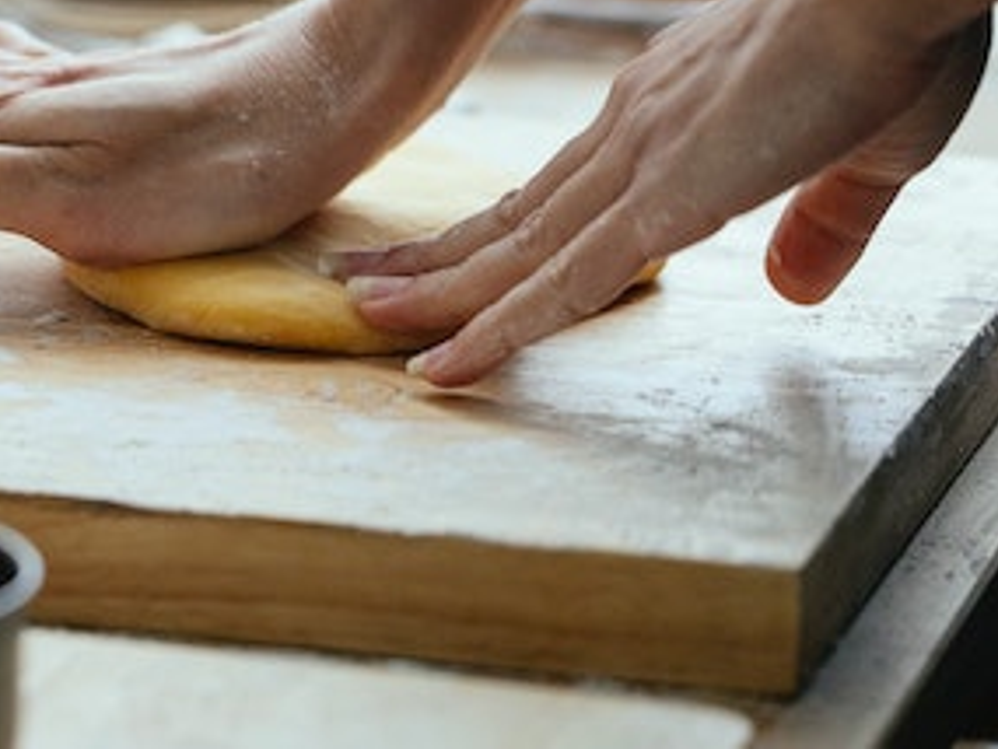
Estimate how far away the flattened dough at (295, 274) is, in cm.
128.4
